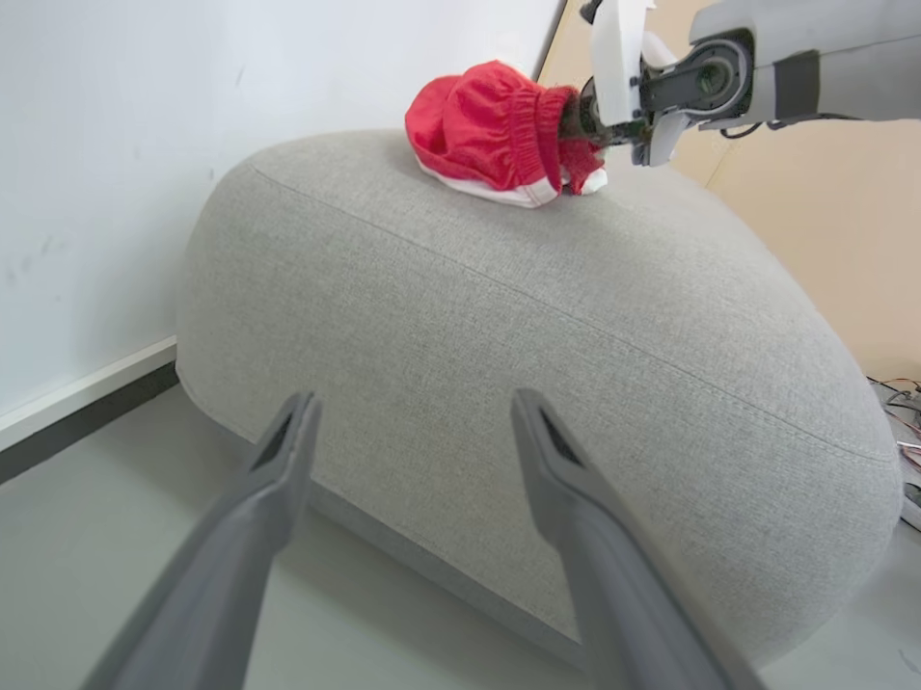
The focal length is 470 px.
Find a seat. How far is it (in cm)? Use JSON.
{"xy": [558, 337], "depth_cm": 29.1}
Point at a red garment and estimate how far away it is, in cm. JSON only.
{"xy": [485, 131], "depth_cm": 33.0}
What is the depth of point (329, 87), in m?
0.593
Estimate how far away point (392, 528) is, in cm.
38.9
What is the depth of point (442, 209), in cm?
33.5
